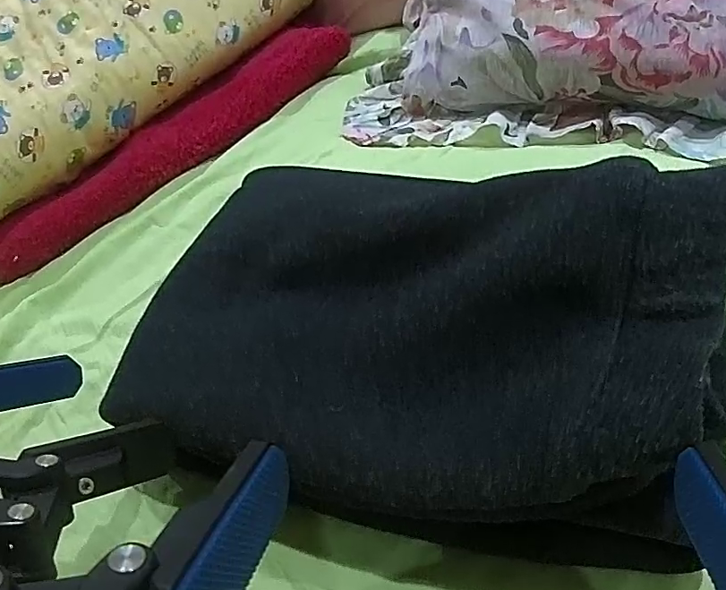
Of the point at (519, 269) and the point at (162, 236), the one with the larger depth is the point at (162, 236).
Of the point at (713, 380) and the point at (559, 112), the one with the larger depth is the point at (559, 112).
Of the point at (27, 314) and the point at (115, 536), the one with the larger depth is the point at (27, 314).
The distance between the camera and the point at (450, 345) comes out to 169 mm.
